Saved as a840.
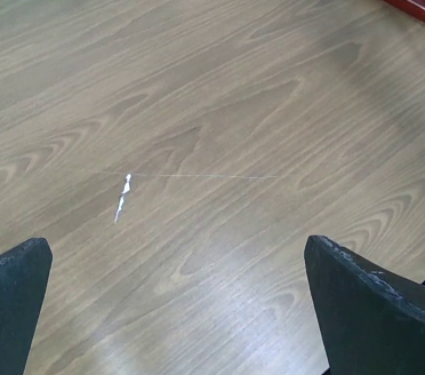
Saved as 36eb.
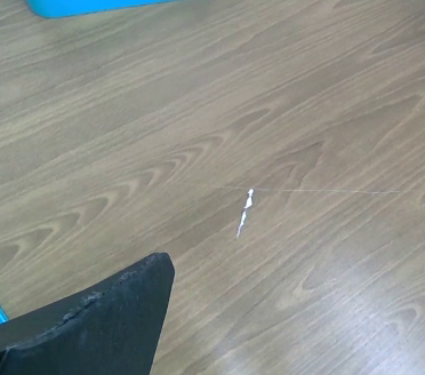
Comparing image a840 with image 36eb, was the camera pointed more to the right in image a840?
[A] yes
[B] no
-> A
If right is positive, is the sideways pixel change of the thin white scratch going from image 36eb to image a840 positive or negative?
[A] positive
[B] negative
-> B
